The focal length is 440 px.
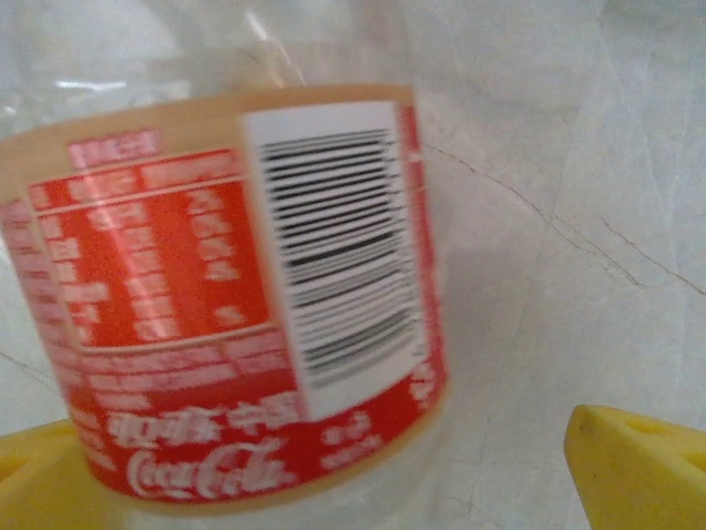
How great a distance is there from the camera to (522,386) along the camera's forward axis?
0.115m

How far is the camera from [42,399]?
0.372ft

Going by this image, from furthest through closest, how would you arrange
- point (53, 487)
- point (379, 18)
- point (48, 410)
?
point (48, 410) > point (379, 18) > point (53, 487)

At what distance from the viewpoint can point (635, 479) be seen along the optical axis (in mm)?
72

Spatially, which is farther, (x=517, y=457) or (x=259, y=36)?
(x=517, y=457)

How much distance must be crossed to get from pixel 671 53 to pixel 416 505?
0.129 m

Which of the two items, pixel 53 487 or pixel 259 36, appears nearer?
pixel 53 487

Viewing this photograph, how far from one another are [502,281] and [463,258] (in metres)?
0.012

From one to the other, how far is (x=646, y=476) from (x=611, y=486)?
0.011 m

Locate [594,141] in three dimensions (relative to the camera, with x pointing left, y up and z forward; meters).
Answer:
(-0.056, 0.029, 0.101)

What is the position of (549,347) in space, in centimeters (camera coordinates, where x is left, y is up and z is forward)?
(-5.1, -2.1, 11.3)

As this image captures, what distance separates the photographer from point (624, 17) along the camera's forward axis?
0.095 metres

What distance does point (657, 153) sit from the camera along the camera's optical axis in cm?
10.2

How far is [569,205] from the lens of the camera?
0.104m

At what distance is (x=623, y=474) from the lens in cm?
7.5

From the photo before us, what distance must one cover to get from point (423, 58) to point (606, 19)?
4.0cm

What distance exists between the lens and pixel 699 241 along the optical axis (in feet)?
0.351
